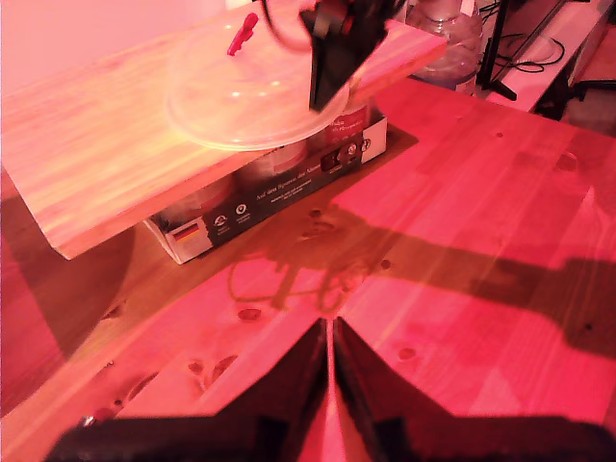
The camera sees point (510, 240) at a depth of 47.8 centimetres.
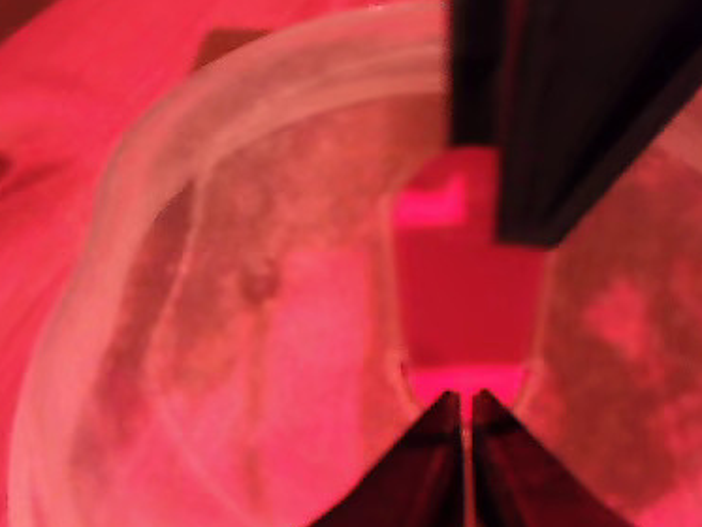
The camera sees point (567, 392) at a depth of 19.0 centimetres.
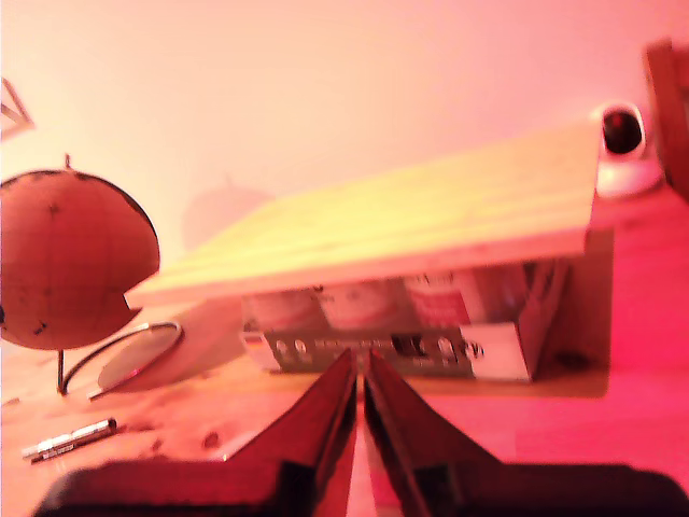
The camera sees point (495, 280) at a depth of 38.6 centimetres.
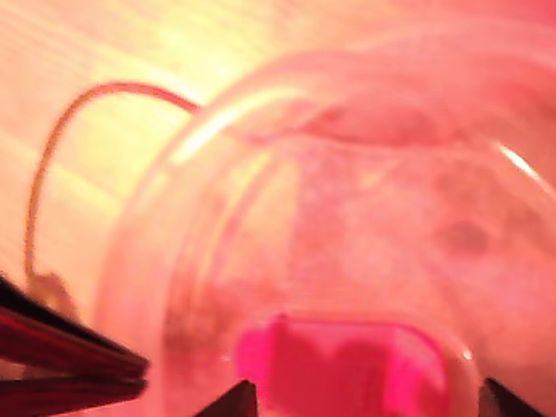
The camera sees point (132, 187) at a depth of 26.3 centimetres.
